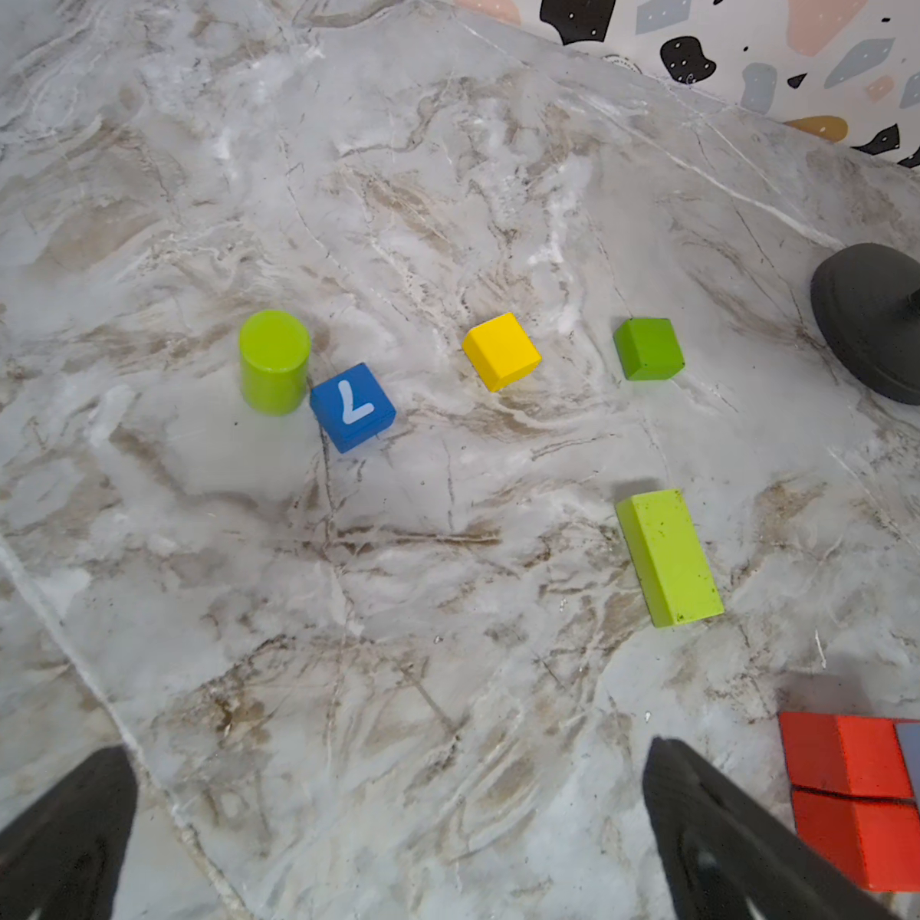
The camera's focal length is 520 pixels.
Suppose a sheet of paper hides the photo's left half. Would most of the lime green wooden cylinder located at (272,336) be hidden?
yes
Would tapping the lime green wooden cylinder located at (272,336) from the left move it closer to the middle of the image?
yes
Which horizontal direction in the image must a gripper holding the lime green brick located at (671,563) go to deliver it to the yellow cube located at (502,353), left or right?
left
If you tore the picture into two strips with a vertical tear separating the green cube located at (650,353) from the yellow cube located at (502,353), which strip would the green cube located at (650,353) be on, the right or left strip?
right
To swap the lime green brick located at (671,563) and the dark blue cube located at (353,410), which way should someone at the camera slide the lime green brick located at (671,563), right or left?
left
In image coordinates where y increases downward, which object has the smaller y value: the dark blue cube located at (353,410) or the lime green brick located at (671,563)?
the dark blue cube
